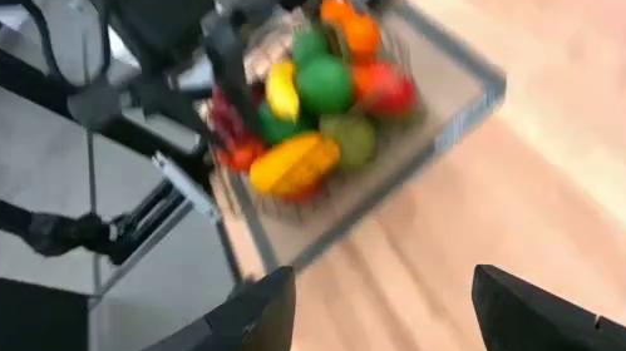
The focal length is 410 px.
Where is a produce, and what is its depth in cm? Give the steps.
Position in the image: (294, 166)
Edge pixels: (253, 188), (335, 142)
Span in pixels = √((335 - 253)² + (188 - 142)²) = 94 px
Physical span ≈ 11.7 cm
Distance from the camera = focal length · physical span / span in pixels = 410 · 11.7 / 94 = 51.0 cm
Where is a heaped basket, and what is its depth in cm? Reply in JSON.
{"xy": [310, 204], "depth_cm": 60.2}
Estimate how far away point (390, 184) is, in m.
0.536
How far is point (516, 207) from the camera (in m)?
0.438
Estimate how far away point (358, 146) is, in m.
0.524
